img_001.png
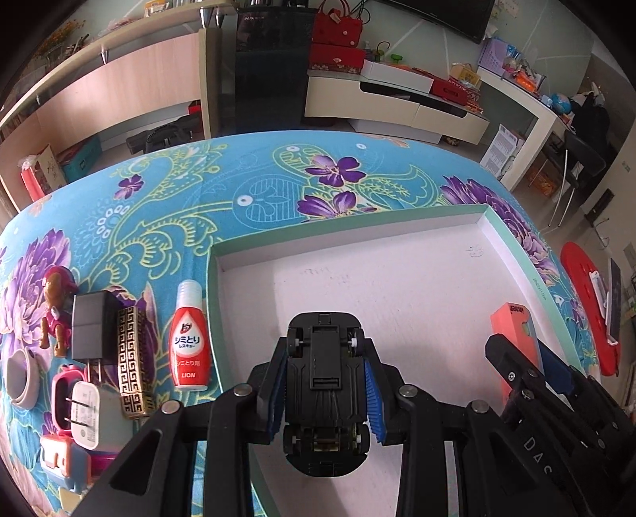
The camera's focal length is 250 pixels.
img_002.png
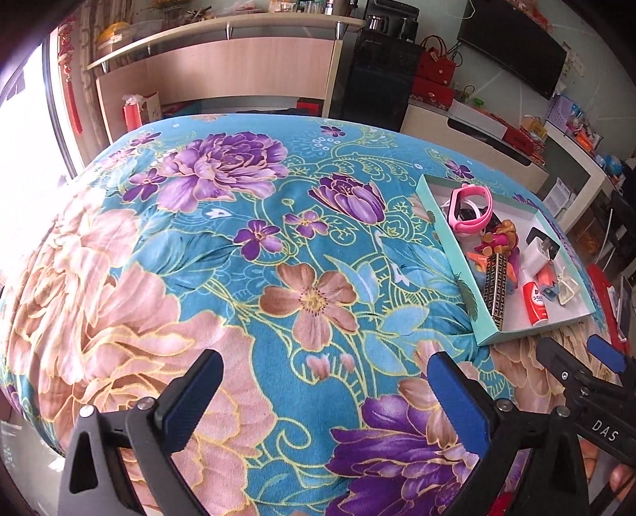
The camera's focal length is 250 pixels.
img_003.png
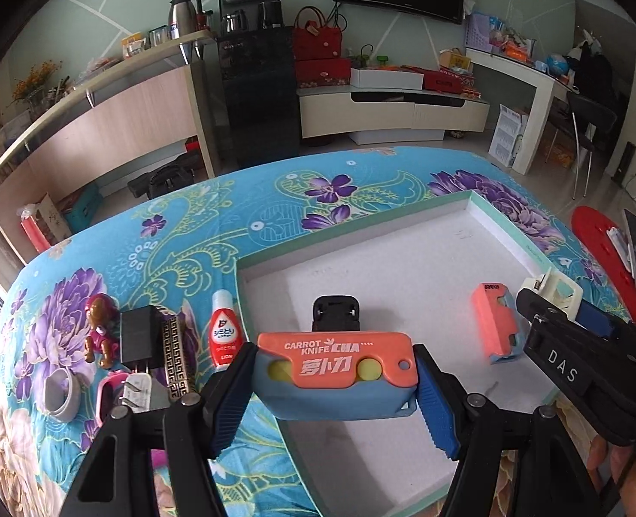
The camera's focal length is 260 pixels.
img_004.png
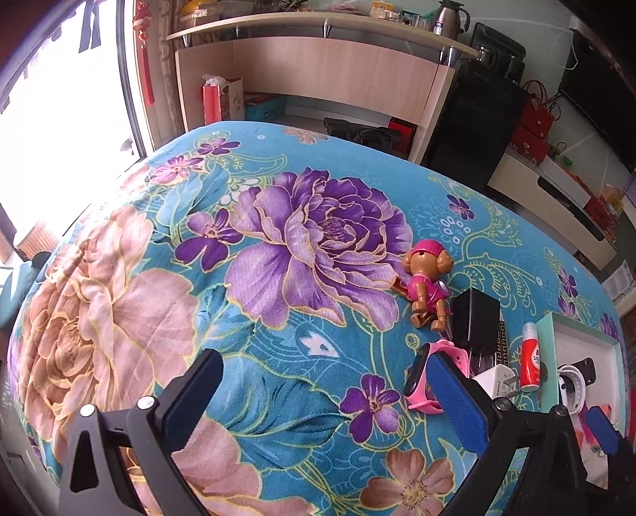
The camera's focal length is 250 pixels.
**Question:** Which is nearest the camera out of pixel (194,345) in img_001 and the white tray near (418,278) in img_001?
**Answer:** It looks like pixel (194,345) in img_001 is nearer.

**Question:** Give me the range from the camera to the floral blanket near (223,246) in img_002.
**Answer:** 21.1 cm or so.

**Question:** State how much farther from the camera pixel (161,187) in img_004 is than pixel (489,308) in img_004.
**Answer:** That's about 6.5 cm.

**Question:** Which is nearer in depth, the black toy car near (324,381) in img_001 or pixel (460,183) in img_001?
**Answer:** It looks like the black toy car near (324,381) in img_001 is nearer.

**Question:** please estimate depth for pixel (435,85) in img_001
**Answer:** The depth is 100.5 cm.

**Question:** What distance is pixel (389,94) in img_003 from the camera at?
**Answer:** Approximately 118.6 cm.

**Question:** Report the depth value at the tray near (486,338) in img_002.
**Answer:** Close to 16.7 cm.

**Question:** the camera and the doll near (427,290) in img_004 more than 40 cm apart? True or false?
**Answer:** false

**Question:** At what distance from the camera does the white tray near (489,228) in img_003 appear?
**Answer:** The white tray near (489,228) in img_003 sits about 27.5 cm away.

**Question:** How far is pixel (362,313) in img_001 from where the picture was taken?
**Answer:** It's 17.2 cm away.

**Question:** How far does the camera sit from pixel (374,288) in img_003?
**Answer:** Estimated at 23.0 cm.

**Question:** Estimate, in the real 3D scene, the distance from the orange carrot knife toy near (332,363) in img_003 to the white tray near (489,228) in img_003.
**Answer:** approx 28.0 cm

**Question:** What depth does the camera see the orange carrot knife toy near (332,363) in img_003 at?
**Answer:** Maybe 10.4 cm.

